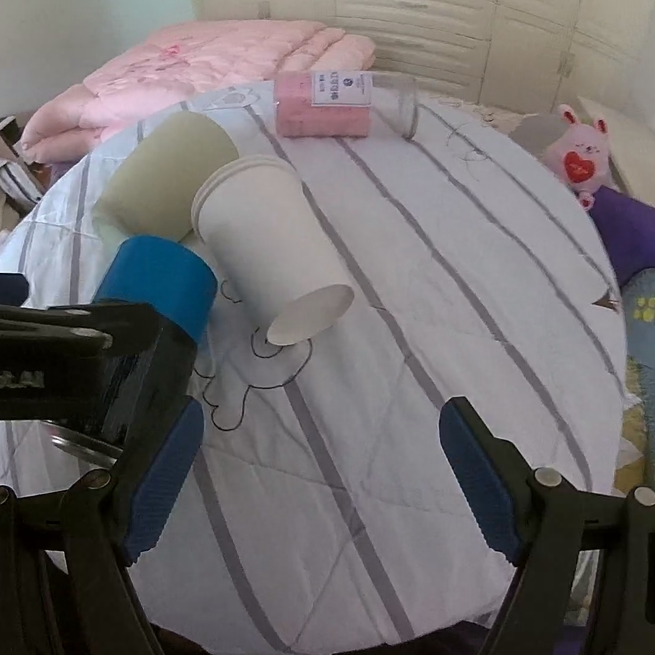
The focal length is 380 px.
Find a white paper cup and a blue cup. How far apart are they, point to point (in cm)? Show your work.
White paper cup: at (252, 216), depth: about 19.3 cm
Blue cup: at (160, 272), depth: about 17.4 cm
Offset in the image plane: about 5.2 cm
Depth offset = 19.3 - 17.4 = 1.9 cm
Distance = sqrt(offset in the image plane^2 + depth offset^2) = sqrt(5.2^2 + 1.9^2) = 5.5 cm
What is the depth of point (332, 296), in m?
0.189
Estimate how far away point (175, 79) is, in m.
0.862
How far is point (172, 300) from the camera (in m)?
0.172
